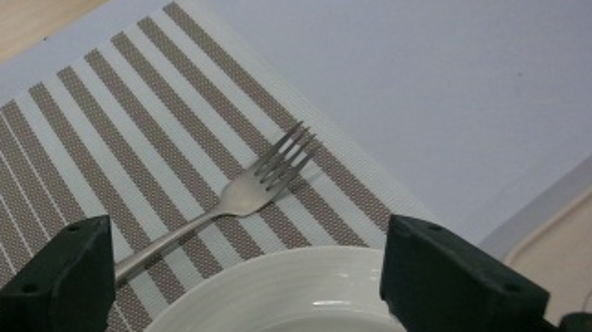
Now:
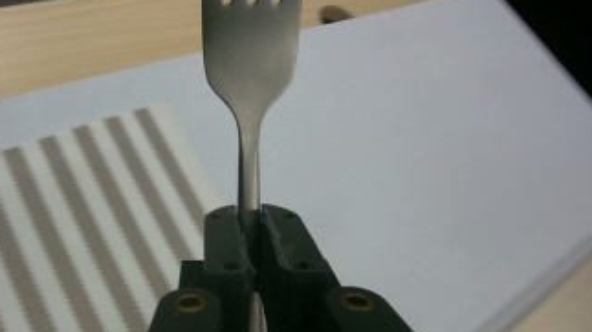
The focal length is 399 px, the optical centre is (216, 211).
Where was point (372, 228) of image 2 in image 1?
[456, 39]
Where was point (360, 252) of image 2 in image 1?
[442, 67]
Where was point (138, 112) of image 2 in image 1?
[167, 8]
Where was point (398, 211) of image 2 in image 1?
[491, 13]
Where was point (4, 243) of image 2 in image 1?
[68, 142]
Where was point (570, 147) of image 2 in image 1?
out of view
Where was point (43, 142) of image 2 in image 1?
[87, 57]
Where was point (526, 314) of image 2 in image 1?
out of view
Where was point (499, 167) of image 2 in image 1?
out of view
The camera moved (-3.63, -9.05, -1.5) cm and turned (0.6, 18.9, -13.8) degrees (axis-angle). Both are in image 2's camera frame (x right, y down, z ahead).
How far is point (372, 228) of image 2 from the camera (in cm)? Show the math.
Same point in image 1: (456, 39)
Lens distortion: small
Without the rotation = (456, 39) rotated by (-0.6, -18.9, 13.8) degrees = (330, 106)
Disparity in y = 106 − 228 = -122 px
Pixels from centre = 106 − 211 = -105 px
Depth = (focal length × move down − pixels from centre × move ahead) / disparity = (399 × (-9.05) − (-105) × (-1.5)) / (-122) = (-3610.95 − 157.5) / (-122) = -3768.45 / (-122) = 30.9 cm
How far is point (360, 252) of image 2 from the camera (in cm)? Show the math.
Same point in image 1: (442, 67)
Lens distortion: small
Without the rotation = (442, 67) rotated by (-0.6, -18.9, 13.8) degrees = (314, 125)
Disparity in y = 125 − 252 = -127 px
Pixels from centre = 125 − 211 = -86 px
Depth = (focal length × move down − pixels from centre × move ahead) / disparity = (399 × (-9.05) − (-86) × (-1.5)) / (-127) = (-3610.95 − 129) / (-127) = -3739.95 / (-127) = 29.4 cm
